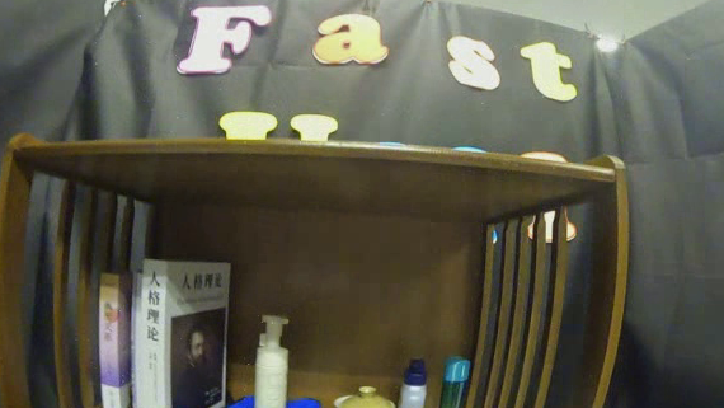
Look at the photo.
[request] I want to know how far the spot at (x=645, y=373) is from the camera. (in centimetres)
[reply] Approximately 86.0 centimetres
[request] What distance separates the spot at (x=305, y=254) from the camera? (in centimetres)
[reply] Approximately 64.1 centimetres
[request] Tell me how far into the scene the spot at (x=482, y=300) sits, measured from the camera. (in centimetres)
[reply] Approximately 61.7 centimetres
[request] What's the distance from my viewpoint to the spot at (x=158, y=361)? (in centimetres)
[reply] Approximately 39.8 centimetres
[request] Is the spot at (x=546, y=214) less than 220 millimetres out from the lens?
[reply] Nope
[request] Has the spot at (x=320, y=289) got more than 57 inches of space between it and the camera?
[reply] Nope
